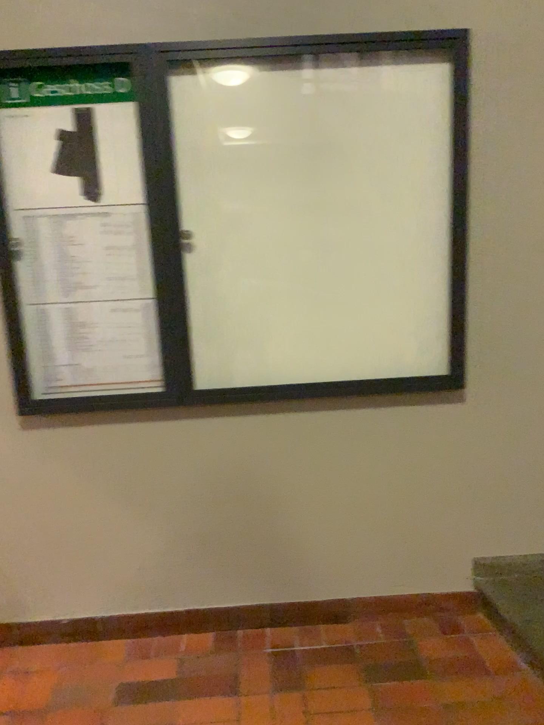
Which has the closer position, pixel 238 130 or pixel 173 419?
pixel 238 130

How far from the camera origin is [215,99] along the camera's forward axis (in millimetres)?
1893

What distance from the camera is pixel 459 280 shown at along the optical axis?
6.66 ft

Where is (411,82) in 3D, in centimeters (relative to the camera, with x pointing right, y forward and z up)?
(44, 191, 86)

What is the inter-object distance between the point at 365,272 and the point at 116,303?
2.74 ft

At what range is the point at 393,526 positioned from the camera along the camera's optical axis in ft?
7.21

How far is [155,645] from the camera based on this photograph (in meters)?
2.16

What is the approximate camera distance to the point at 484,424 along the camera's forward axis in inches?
84.1

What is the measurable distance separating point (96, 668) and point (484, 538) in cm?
145

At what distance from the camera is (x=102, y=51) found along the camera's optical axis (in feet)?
6.06

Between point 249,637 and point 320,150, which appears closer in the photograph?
point 320,150

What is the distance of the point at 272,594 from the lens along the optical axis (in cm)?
223

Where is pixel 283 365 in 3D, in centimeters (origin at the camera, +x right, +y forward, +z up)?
(4, 207, -4)

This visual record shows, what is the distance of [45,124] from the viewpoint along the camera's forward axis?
1888 mm

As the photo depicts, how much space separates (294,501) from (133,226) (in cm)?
110

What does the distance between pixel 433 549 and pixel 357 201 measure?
4.22 ft

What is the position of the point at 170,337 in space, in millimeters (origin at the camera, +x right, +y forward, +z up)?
(-336, 2008, 58)

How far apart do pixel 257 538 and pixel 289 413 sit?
0.48 metres

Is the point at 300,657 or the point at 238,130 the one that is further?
the point at 300,657

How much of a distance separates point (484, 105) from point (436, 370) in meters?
0.88

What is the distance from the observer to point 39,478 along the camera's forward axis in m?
2.11
